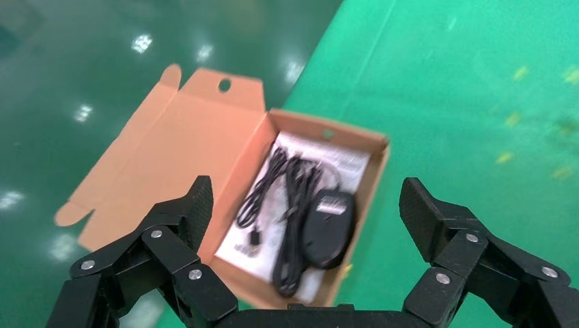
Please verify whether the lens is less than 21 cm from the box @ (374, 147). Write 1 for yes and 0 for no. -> 0
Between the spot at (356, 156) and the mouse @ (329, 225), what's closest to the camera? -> The mouse @ (329, 225)
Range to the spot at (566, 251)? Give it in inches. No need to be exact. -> About 12 in
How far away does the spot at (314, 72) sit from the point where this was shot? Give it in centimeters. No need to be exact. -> About 52 cm
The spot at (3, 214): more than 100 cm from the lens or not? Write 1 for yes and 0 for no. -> 0
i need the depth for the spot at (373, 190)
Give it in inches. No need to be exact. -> About 15 in
